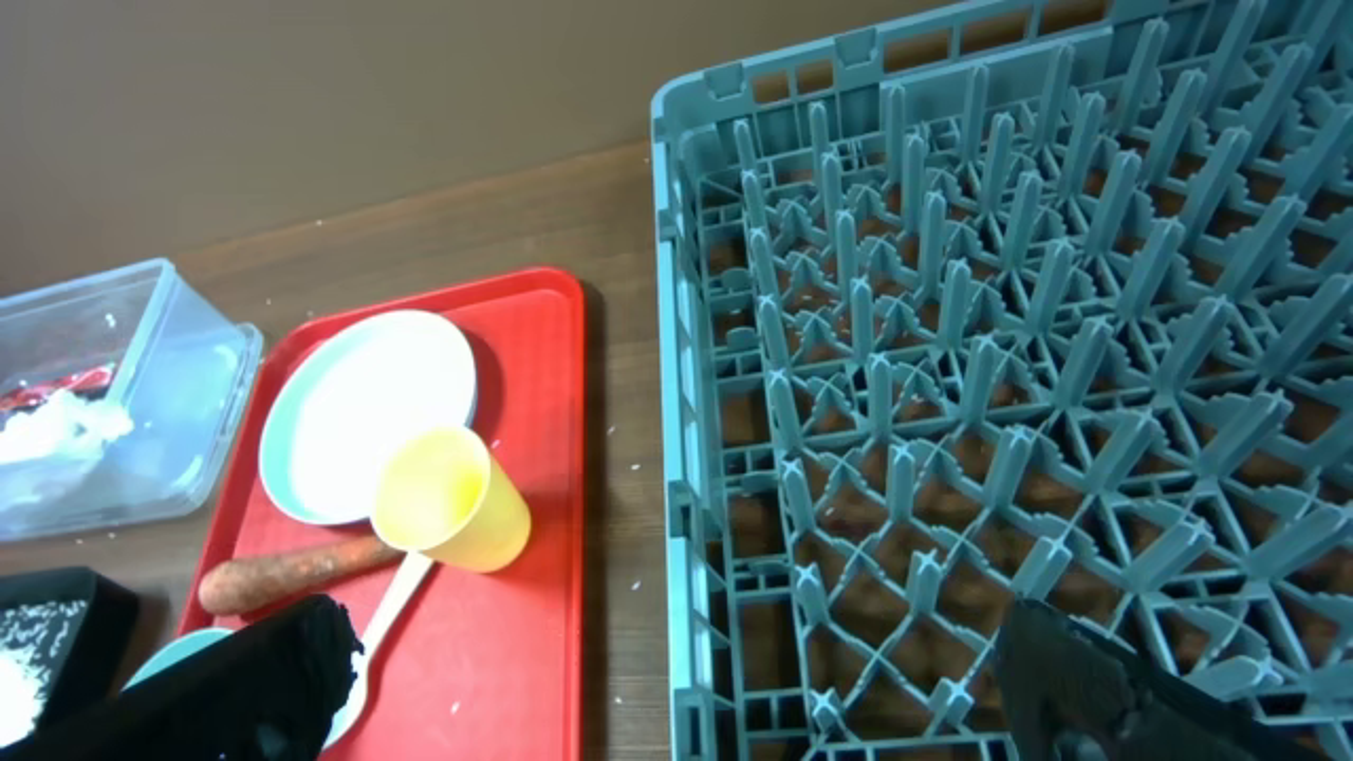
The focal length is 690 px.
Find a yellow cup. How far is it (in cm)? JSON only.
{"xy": [434, 499], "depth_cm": 42.0}
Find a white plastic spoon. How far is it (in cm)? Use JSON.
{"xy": [387, 616], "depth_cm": 43.9}
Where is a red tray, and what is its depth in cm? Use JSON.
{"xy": [476, 664], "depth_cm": 41.7}
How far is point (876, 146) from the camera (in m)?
0.533
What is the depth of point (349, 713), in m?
0.417
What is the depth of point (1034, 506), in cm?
38.0
